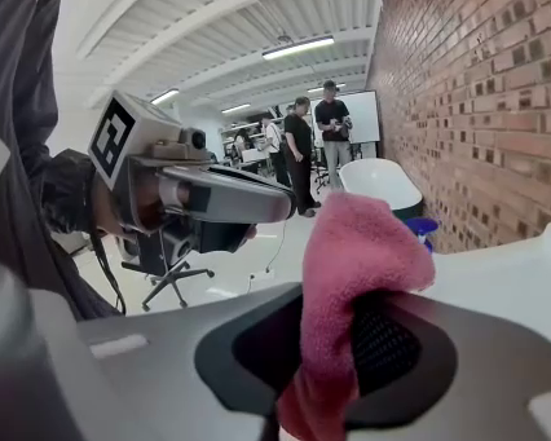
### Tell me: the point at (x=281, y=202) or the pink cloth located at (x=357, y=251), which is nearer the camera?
The pink cloth located at (x=357, y=251)

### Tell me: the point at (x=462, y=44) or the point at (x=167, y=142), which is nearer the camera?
The point at (x=167, y=142)

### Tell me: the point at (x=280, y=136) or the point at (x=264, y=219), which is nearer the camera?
The point at (x=264, y=219)

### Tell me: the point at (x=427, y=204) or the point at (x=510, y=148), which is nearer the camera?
The point at (x=510, y=148)

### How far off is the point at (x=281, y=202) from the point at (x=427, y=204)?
1459 mm

